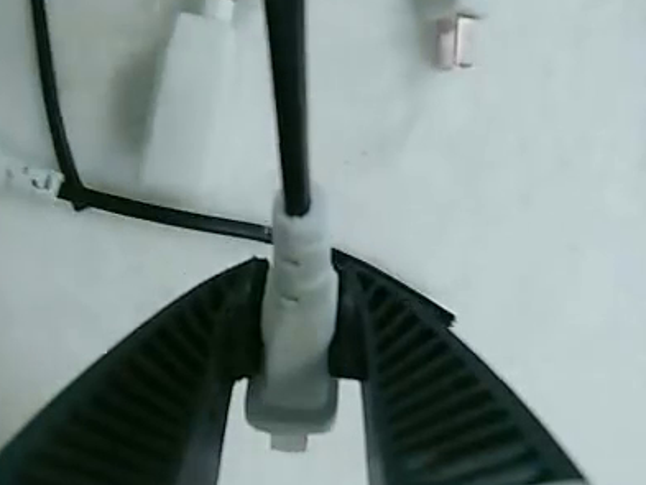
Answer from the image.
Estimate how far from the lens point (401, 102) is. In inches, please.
9.4

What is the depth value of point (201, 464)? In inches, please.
3.9

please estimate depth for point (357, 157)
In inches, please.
9.4

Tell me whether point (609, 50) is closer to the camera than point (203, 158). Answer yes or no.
No.

